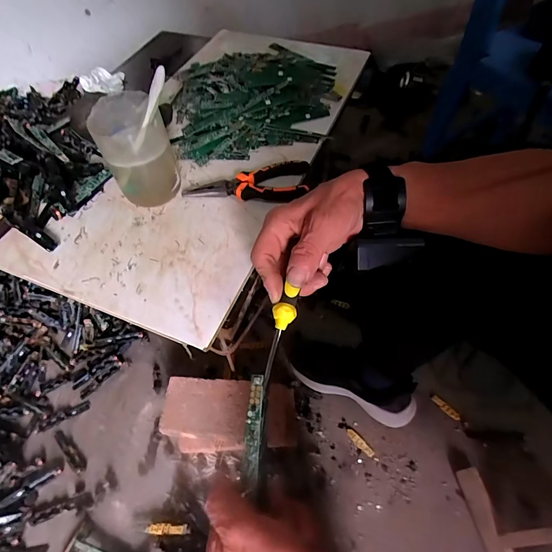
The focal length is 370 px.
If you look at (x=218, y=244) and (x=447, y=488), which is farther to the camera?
(x=447, y=488)

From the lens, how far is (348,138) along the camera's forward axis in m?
1.035

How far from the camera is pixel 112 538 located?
0.627m

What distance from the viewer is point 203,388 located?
0.684 m

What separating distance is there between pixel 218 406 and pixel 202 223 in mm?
373

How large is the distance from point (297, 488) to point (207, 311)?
0.459 meters

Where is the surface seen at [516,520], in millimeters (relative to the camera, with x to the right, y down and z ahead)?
(405, 412, 619)

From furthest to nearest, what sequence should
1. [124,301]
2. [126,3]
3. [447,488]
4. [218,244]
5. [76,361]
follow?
[126,3], [76,361], [447,488], [218,244], [124,301]

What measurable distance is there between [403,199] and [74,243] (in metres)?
0.361

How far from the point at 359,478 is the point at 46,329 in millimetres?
737

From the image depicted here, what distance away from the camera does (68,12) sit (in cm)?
106.4

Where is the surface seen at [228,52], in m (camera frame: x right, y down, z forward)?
(-0.083, -0.391, 0.644)

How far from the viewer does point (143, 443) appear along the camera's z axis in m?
0.711

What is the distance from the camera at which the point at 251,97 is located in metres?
0.522

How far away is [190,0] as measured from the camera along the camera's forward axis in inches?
41.24

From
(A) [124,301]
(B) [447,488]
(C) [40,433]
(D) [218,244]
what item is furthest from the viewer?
(C) [40,433]

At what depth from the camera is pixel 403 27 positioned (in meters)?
1.050

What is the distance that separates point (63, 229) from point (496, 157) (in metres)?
0.463

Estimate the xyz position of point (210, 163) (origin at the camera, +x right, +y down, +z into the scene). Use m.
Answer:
(-0.089, -0.151, 0.496)

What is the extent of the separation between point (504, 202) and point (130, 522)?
0.744m

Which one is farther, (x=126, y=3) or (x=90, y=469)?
(x=126, y=3)

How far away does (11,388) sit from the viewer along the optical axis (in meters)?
0.747
